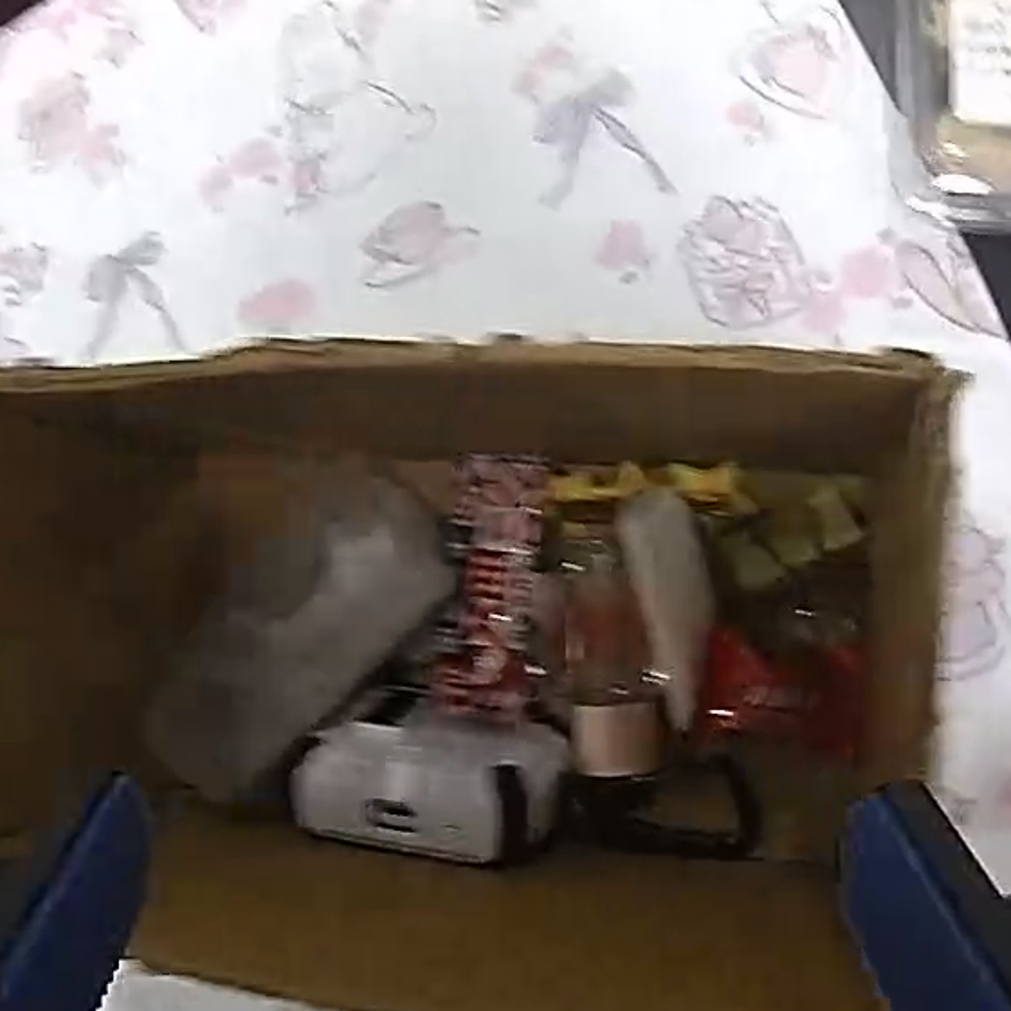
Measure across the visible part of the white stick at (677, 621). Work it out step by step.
Actual size ≈ 5.6 cm
Edges: (648, 489), (697, 709)
Apparent size = √((697 - 648)² + (709 - 489)²) = 225 px
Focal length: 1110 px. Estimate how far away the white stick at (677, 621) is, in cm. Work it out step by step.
Depth = focal length · actual size / apparent size = 1110 · 5.6 / 225 = 27.6 cm
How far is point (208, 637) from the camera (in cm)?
28.9
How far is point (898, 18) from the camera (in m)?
0.28
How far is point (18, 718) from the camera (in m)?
0.24
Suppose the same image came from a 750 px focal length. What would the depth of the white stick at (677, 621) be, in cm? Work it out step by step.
Depth = focal length · actual size / apparent size = 750 · 5.6 / 225 = 18.7 cm
